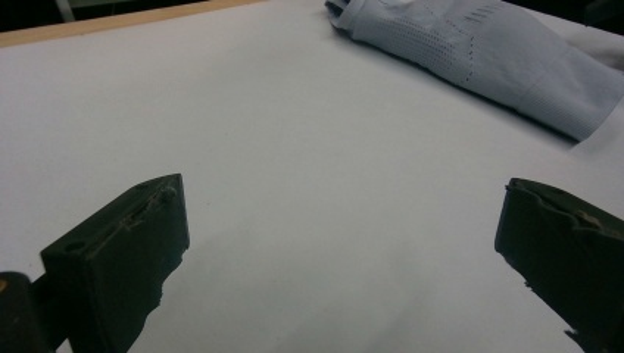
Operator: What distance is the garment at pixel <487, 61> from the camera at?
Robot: 0.277 m
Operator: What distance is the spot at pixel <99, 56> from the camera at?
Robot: 0.291 m
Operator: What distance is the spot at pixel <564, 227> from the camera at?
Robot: 0.069 m
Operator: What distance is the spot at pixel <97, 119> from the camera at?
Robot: 0.225 m
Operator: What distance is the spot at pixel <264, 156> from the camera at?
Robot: 0.212 m
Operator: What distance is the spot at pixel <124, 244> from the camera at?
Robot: 0.065 m
